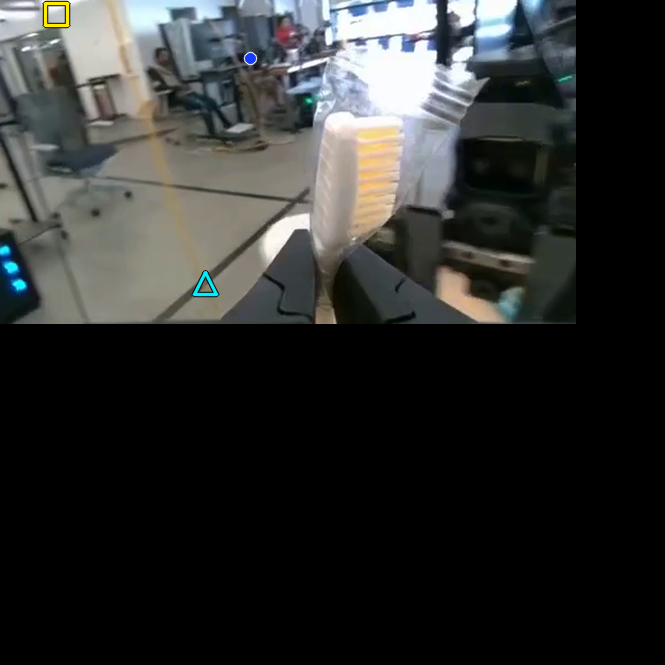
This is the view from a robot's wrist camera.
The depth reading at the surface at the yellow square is 16.6 feet.
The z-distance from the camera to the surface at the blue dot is 15.7 feet.
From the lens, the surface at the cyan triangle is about 6.9 feet away.
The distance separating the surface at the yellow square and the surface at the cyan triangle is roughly 15.6 feet.
